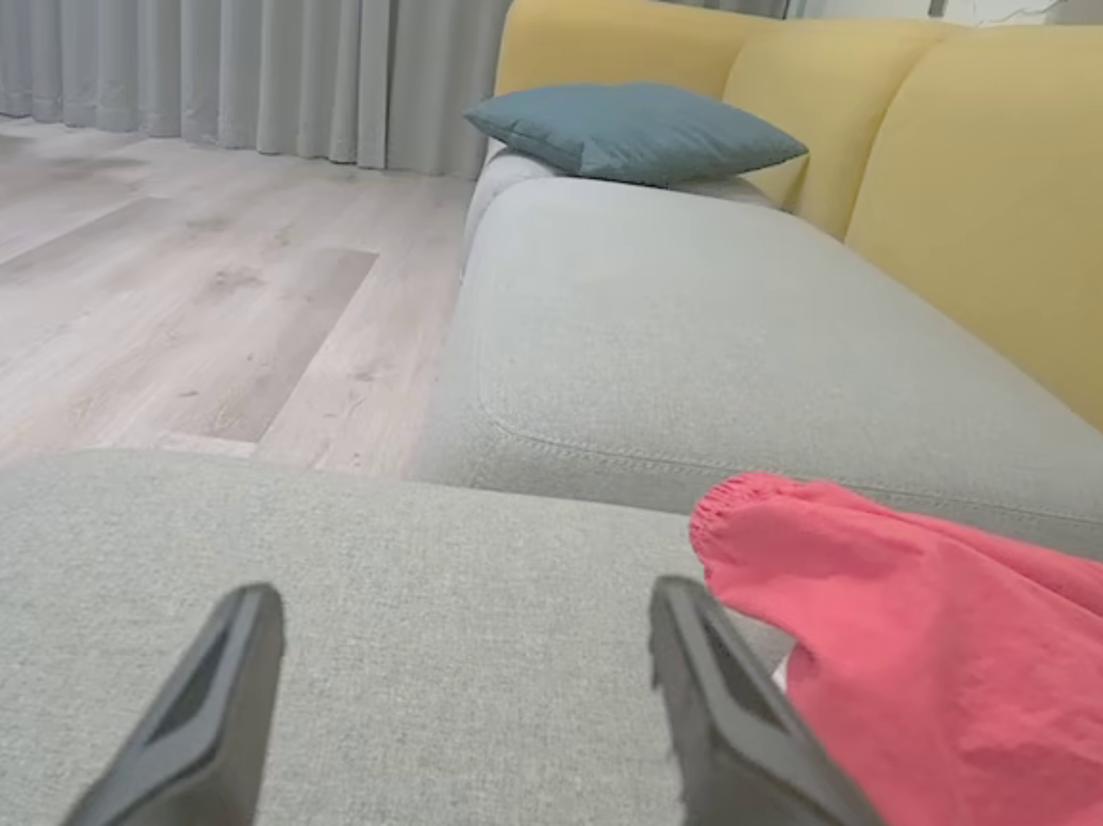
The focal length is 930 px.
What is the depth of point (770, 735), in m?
0.080
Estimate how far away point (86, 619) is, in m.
0.339
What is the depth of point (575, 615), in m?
0.365
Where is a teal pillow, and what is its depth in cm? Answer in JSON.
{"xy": [634, 132], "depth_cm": 161.2}
